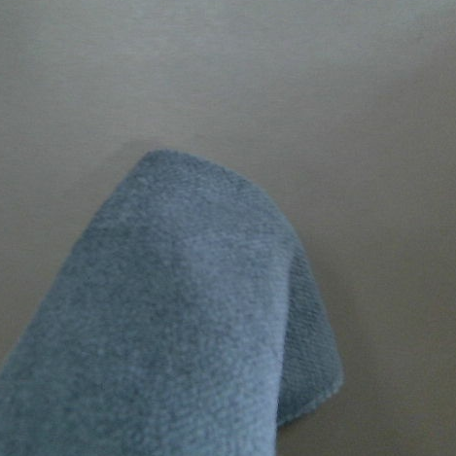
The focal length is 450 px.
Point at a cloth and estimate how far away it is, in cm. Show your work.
Position in the image: (178, 338)
Opposite edges: (50, 288), (277, 425)
Size in pixels = sqrt((277 - 50)^2 + (425 - 288)^2) = 265 px
Real size ≈ 8.8 cm
Distance = focal length * real size / size in pixels = 450 * 8.8 / 265 = 14.9 cm
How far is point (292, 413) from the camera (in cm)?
19.2
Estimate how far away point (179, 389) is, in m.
0.13
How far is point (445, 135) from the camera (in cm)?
22.8
